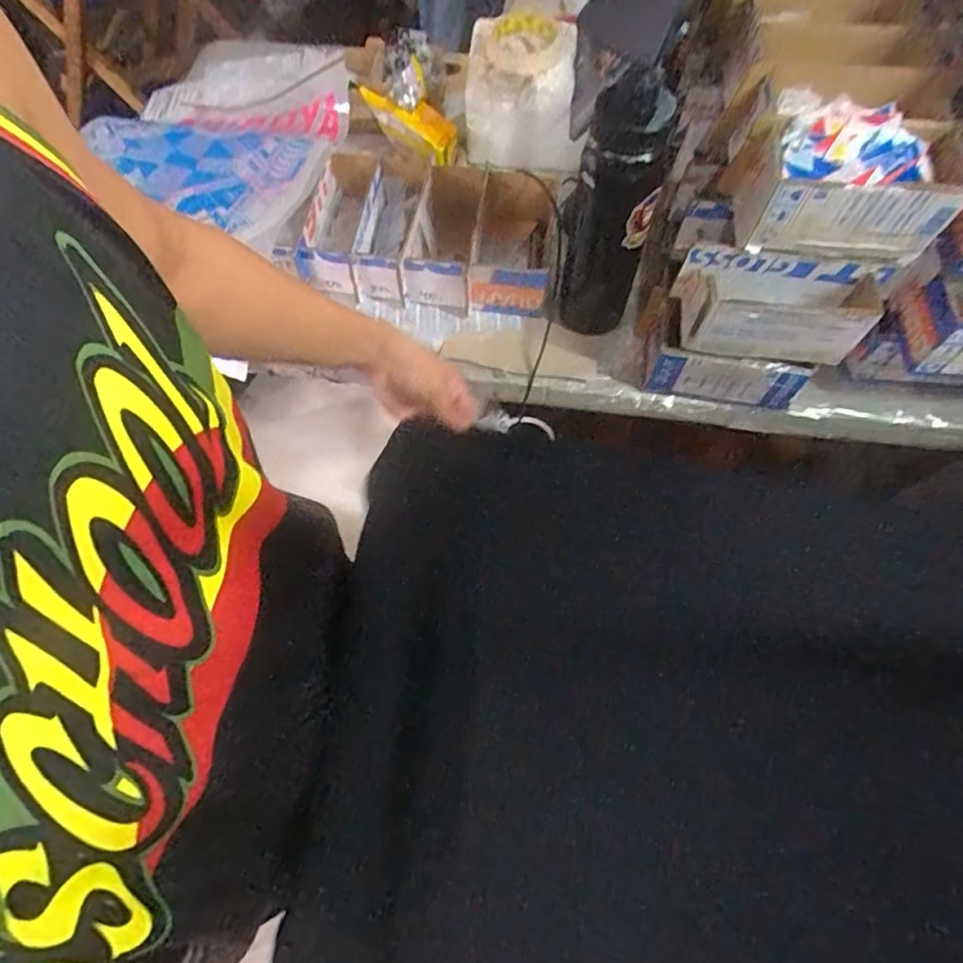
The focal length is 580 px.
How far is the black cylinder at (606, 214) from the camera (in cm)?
57.8
